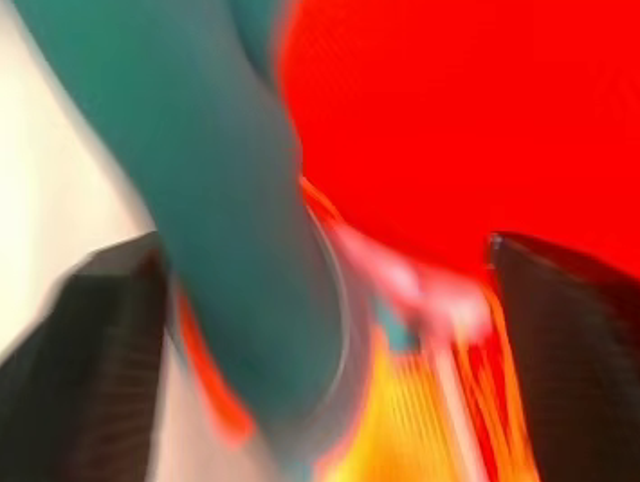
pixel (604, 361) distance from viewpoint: 7.0 cm
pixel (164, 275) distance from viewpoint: 9.0 cm
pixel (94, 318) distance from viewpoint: 7.4 cm
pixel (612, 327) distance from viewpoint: 7.0 cm
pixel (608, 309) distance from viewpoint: 7.3 cm
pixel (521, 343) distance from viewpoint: 9.7 cm
